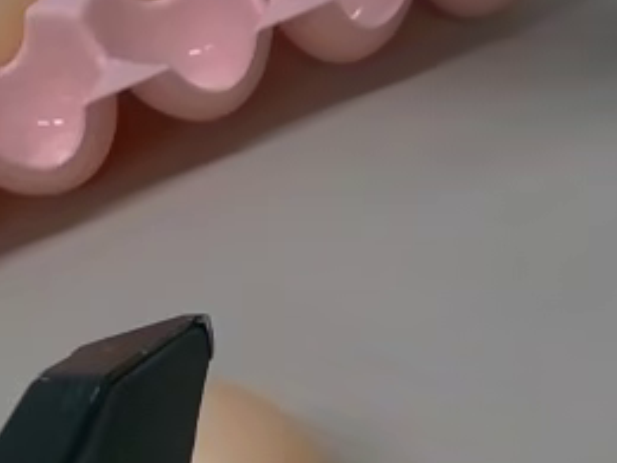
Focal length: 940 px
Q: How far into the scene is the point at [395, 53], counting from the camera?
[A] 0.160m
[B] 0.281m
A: B
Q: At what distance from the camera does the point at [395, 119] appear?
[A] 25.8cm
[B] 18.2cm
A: A
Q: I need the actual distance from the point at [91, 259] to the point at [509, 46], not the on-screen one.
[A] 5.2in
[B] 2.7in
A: A
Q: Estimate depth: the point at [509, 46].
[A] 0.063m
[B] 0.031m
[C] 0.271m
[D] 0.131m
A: C
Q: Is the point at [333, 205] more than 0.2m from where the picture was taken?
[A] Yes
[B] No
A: A
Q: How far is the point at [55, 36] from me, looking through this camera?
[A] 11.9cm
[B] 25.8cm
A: B
